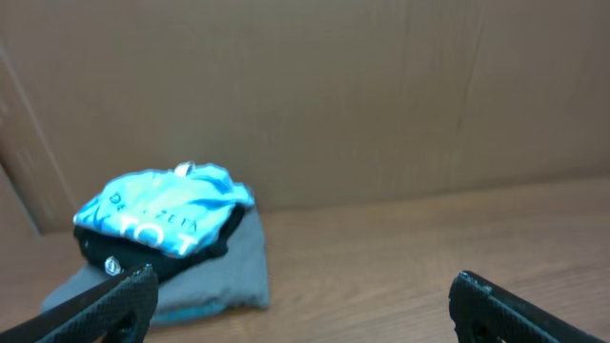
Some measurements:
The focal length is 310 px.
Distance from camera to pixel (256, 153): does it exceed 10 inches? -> yes
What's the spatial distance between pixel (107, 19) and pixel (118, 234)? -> 13.5 inches
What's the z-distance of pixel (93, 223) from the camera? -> 16.5 inches
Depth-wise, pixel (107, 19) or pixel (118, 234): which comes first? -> pixel (118, 234)
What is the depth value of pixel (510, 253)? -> 19.7 inches
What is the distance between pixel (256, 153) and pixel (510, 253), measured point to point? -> 18.8 inches
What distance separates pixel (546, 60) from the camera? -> 22.9 inches
